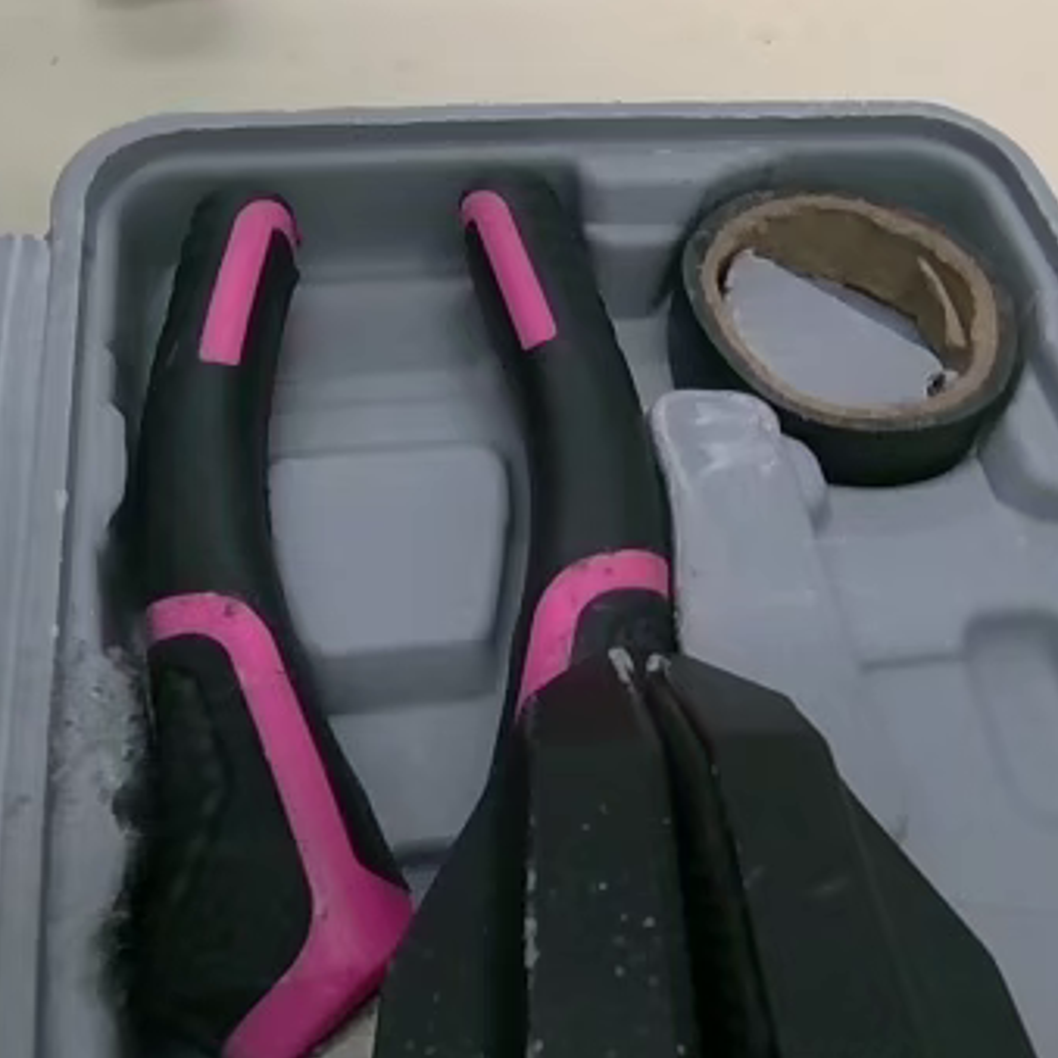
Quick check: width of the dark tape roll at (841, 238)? The breadth of the dark tape roll at (841, 238) is about 4.2 cm.
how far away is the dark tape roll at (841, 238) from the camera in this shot In this image, the depth of the dark tape roll at (841, 238) is roughly 15.5 cm.
